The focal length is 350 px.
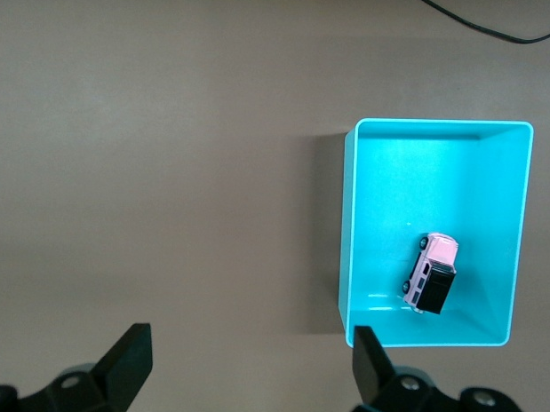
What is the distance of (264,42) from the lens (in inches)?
20.51

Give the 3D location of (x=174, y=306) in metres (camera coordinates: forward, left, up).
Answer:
(0.575, 0.168, -0.169)

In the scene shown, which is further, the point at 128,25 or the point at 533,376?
the point at 533,376

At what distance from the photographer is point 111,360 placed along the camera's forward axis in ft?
0.392

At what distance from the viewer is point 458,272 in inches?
22.45

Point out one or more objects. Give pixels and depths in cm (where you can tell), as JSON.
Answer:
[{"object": "jeep", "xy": [430, 270], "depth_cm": 52.8}, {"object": "bin", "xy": [346, 234], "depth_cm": 50.1}, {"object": "cable", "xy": [487, 30]}]

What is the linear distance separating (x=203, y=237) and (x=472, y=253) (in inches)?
17.02

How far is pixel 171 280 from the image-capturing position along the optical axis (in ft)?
1.866

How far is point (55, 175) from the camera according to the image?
0.540 metres

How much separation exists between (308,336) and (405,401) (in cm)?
52.3

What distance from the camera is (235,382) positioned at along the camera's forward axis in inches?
23.52

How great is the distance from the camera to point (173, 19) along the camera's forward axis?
51.3cm

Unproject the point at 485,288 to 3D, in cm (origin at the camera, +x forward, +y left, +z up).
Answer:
(51.8, -32.2, -12.6)

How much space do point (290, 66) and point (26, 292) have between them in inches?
22.17

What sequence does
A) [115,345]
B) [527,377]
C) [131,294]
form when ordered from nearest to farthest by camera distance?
[115,345] → [131,294] → [527,377]

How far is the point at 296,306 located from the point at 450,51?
479mm

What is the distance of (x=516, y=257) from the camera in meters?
0.455
